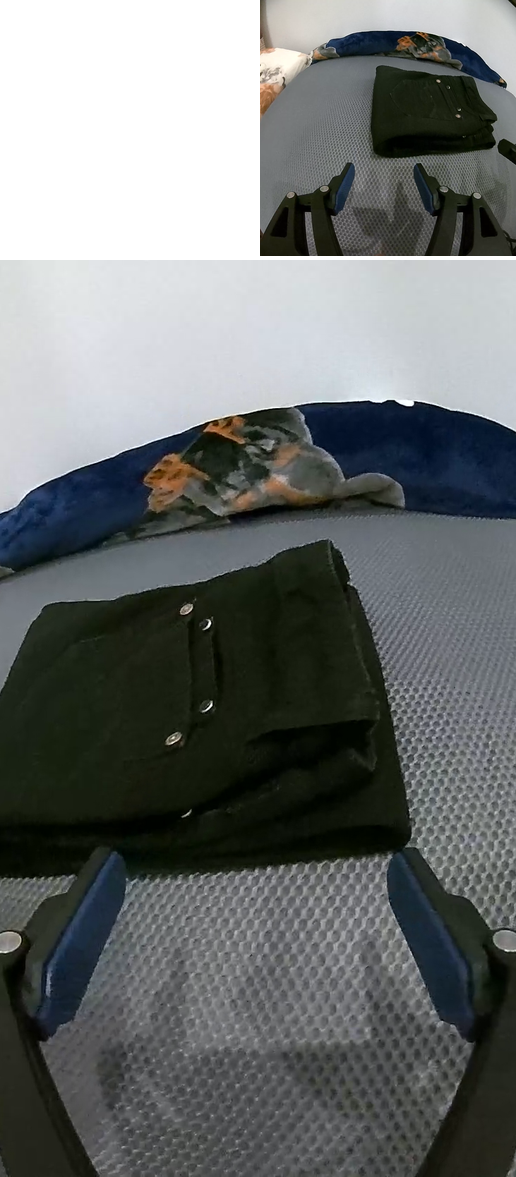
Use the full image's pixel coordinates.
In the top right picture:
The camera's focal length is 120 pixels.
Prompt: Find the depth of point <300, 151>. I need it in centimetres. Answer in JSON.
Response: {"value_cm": 17.4}

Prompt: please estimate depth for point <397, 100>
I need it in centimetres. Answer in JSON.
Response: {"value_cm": 21.4}

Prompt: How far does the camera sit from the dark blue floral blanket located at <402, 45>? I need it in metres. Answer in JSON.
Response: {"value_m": 0.384}

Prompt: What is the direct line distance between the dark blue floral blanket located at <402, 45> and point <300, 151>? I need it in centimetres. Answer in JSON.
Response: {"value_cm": 46.9}

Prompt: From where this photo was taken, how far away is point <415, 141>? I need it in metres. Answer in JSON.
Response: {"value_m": 0.166}

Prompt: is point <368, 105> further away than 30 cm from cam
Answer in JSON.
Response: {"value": false}

